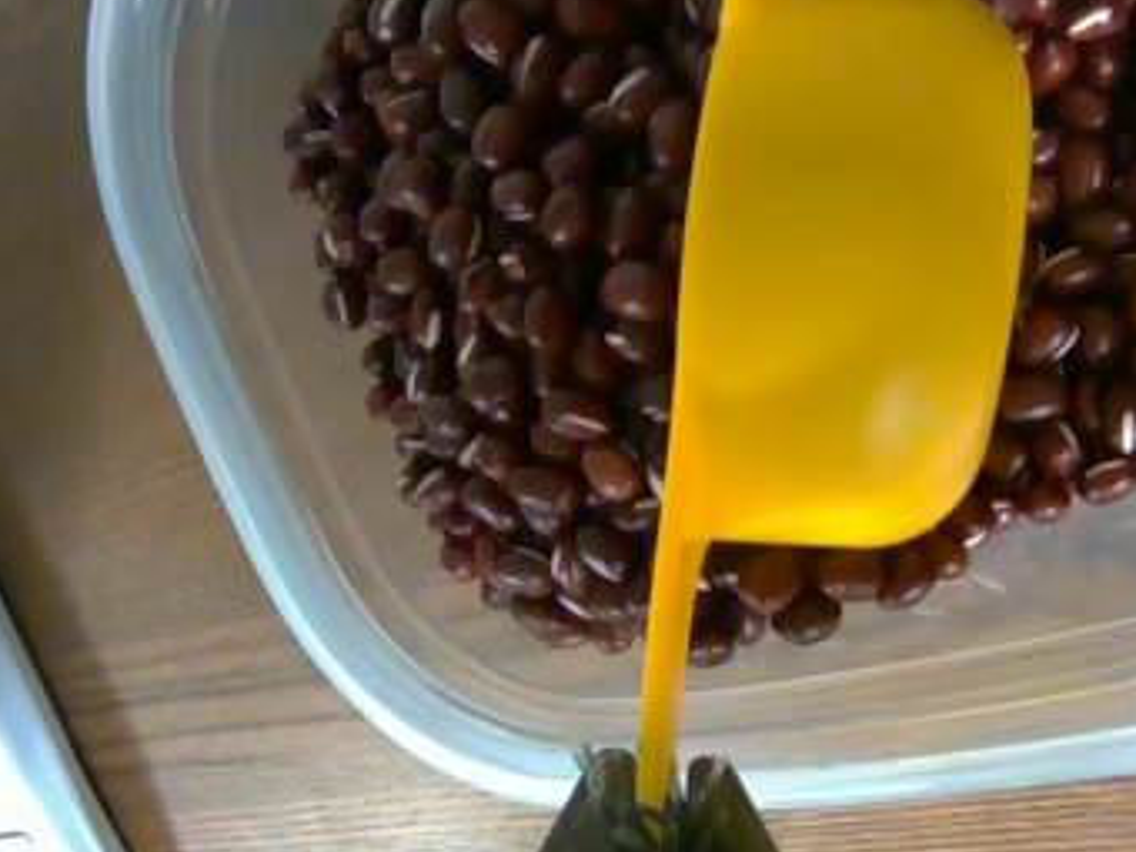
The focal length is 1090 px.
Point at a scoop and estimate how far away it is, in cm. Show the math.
Position in the image: (867, 115)
Opposite edges: (675, 379), (991, 414)
Size in the image = √((991 − 675)² + (414 − 379)²) = 318 px
Real size ≈ 2.9 cm
Distance from the camera = focal length × real size / size in the image = 1090 × 2.9 / 318 = 9.9 cm
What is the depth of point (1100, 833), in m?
0.174
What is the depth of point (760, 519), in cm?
9.9
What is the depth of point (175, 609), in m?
0.269
